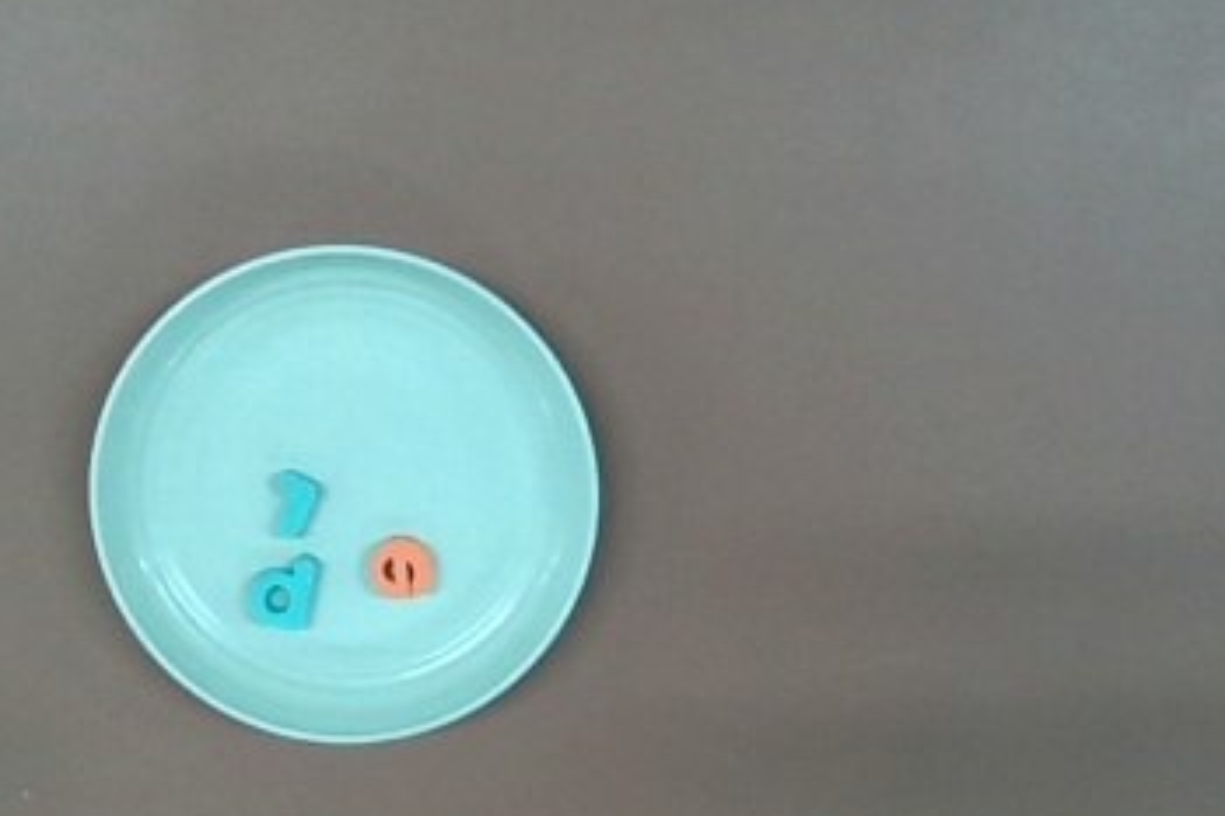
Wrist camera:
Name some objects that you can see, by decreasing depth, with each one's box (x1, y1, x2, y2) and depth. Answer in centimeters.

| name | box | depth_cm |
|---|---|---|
| blue plastic letter | [248, 557, 322, 630] | 55.4 |
| light turquoise plate | [91, 245, 598, 742] | 54.8 |

